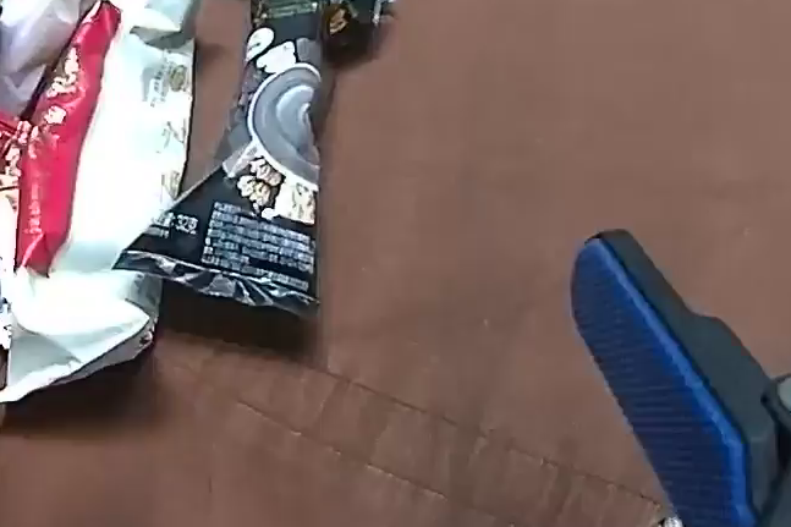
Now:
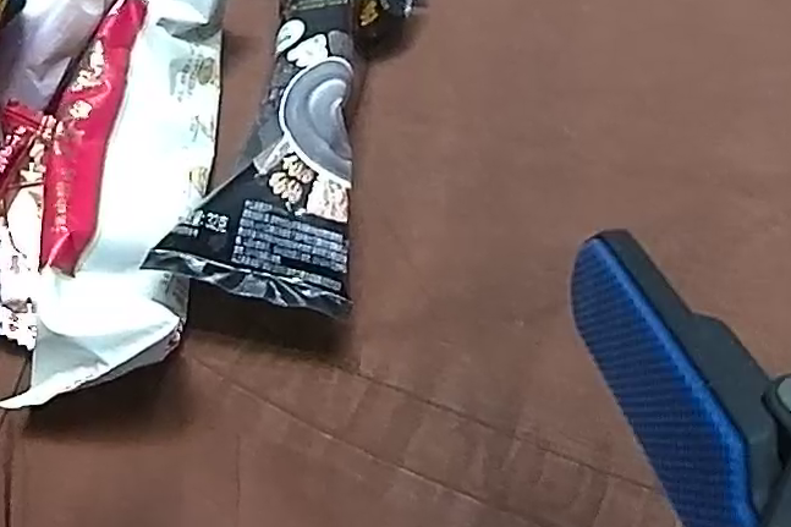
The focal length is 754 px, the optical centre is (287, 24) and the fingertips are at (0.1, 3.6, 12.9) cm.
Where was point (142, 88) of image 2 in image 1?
[115, 94]
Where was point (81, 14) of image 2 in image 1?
[56, 22]
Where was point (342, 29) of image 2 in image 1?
[311, 37]
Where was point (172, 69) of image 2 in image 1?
[146, 75]
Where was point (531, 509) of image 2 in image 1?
[497, 506]
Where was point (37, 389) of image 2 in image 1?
[12, 387]
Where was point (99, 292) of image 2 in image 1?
[72, 292]
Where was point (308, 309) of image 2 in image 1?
[277, 309]
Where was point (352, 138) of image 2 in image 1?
[320, 143]
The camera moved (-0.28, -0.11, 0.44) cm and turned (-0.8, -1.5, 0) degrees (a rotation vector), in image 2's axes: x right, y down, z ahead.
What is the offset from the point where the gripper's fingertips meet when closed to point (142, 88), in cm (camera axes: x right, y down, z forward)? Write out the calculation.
In image 1: (115, 94)
Lens distortion: small
Corrected for the turn = (115, 94) rotated by (0.8, 1.5, 0) degrees = (136, 83)
Disparity in x = 136 - 142 = -6 px, too small to triangulate
Depth ≈ 22.6 cm
Right of the camera = (x - centre x) · depth / focal length = (142 - 287) · 22.6 / 754 = -4.3 cm
Down from the camera = (y - centre y) · depth / focal length = (88 - 24) · 22.6 / 754 = 1.9 cm
From the fingertips = (right, down, depth) - fingertips = (-4.3, 1.9, 22.6) - (0.1, 3.6, 12.9) = (-4.4, -1.7, 9.7) cm
Between the fingers? no
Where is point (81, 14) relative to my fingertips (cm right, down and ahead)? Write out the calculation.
In image 1: (56, 22)
Lens distortion: small
Corrected for the turn = (56, 22) rotated by (0.8, 1.5, 0) degrees = (77, 12)
Disparity in x = 77 - 81 = -4 px, too small to triangulate
Depth ≈ 24.8 cm
Right of the camera ≈ -7.0 cm
Down from the camera ≈ -0.4 cm
From the fingertips = (right, down, depth) - fingertips = (-7.0, -0.4, 24.8) - (0.1, 3.6, 12.9) = (-7.1, -4.0, 11.9) cm
Between the fingers? no
